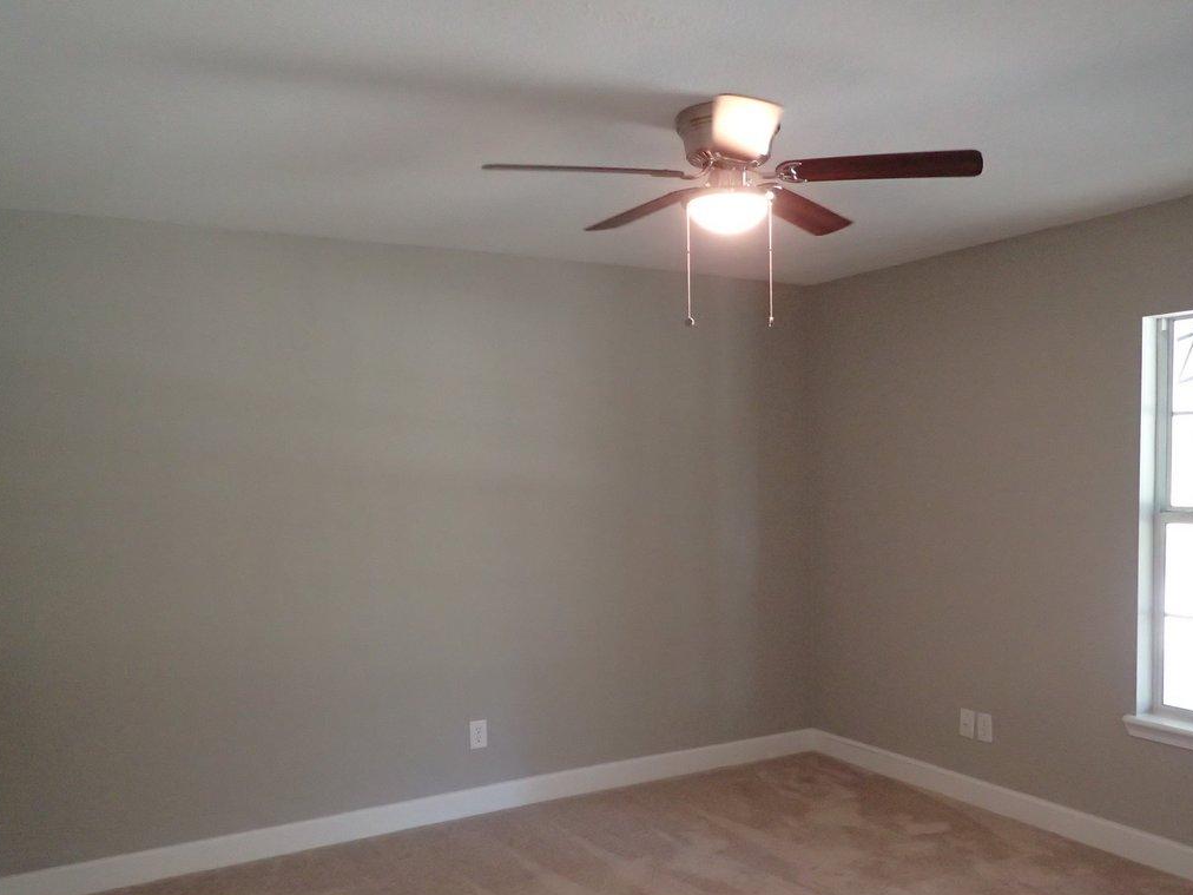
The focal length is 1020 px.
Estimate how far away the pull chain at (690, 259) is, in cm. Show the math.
Opposite edges: (690, 214), (690, 327)
Real span: about 30.4 cm
Span in pixels = 327 - 214 = 113 px
Distance from the camera = focal length * real span / span in pixels = 1020 * 30.4 / 113 = 274.4 cm
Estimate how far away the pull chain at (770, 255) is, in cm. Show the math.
Opposite edges: (769, 199), (770, 327)
Real span: about 34.5 cm
Span in pixels = sqrt((770 - 769)^2 + (327 - 199)^2) = 128 px
Distance from the camera = focal length * real span / span in pixels = 1020 * 34.5 / 128 = 274.9 cm
